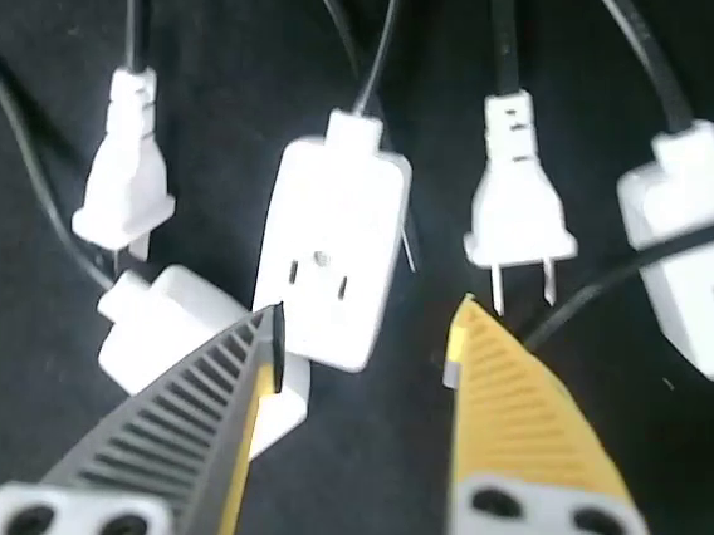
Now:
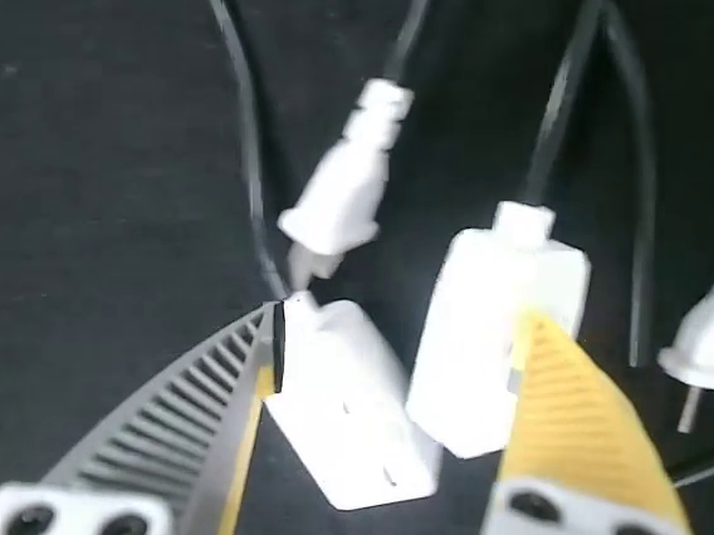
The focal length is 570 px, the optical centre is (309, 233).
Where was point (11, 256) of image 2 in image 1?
out of view
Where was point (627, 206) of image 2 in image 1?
[395, 113]
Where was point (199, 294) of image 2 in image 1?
[44, 310]
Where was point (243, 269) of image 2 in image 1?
[73, 276]
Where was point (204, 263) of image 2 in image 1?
[36, 280]
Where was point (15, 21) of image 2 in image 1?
out of view
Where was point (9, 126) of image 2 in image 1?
out of view
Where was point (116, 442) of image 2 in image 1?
on the gripper
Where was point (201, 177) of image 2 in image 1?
[1, 203]
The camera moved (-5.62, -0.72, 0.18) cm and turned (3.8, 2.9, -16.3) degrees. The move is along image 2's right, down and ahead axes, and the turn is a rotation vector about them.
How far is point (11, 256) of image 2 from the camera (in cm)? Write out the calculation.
Same point in image 1: out of view, so can't triangulate
Depth ≈ 15.5 cm
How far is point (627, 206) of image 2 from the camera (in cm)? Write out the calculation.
Same point in image 1: (395, 113)
Lens distortion: small
Without the rotation = (395, 113) rotated by (-3.8, -2.9, 16.3) degrees = (390, 177)
Disparity in x = 390 - 627 = -237 px
Pixels from centre = 390 - 309 = 81 px
Depth = (focal length * move right - pixels from centre * move ahead) / disparity = (570 * (-5.62) - 81 * 0.18) / (-237) = (-3203.4 - 14.58) / (-237) = -3217.98 / (-237) = 13.6 cm
